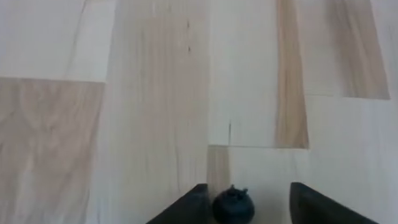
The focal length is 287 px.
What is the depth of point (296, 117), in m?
0.125
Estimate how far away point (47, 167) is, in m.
0.106
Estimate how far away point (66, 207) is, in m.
0.103
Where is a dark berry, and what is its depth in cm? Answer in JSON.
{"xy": [233, 208], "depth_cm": 10.2}
